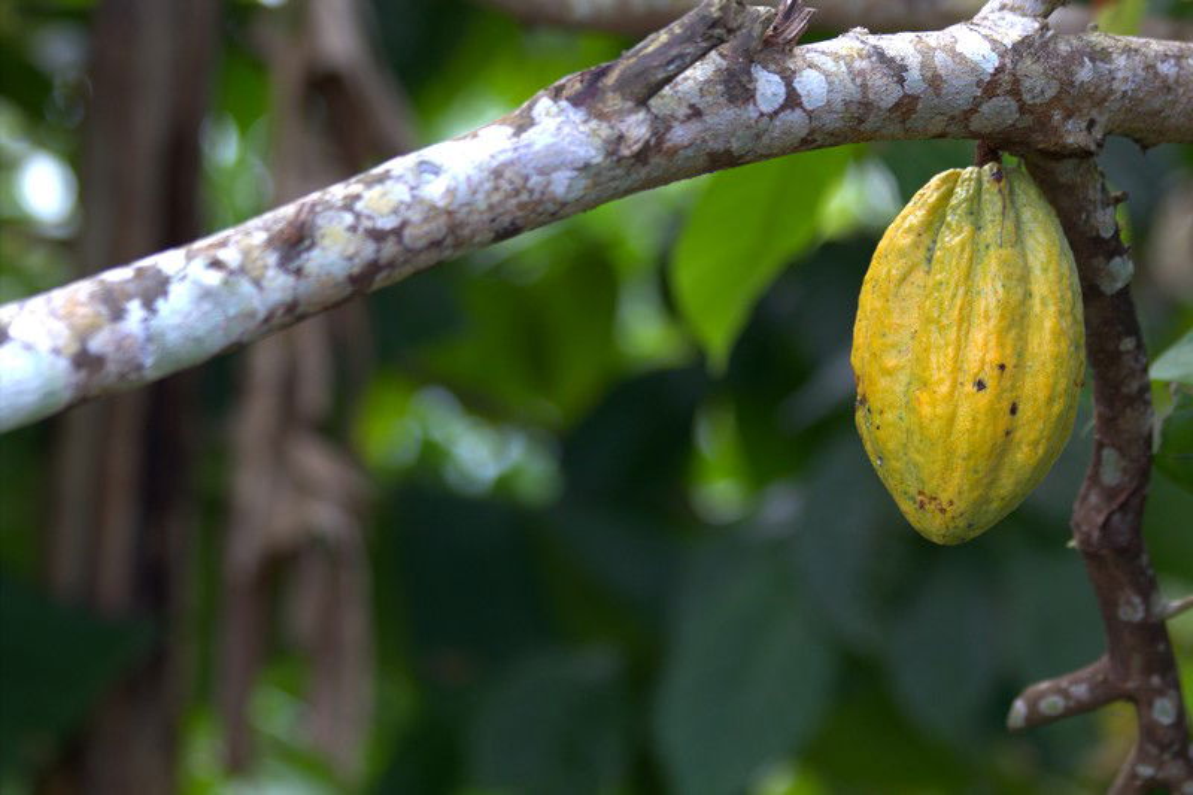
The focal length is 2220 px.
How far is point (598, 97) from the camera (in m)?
0.760
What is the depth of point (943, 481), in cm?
81.1
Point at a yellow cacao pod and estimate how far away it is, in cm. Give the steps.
Location: (968, 349)
Edges: (950, 543), (989, 164)
Span in the image = √((989 − 950)² + (543 − 164)²) = 381 px
True span ≈ 13.9 cm
Depth = focal length × true span ÷ span in the image = 2220 × 13.9 ÷ 381 = 81.0 cm
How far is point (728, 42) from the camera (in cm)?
77.3
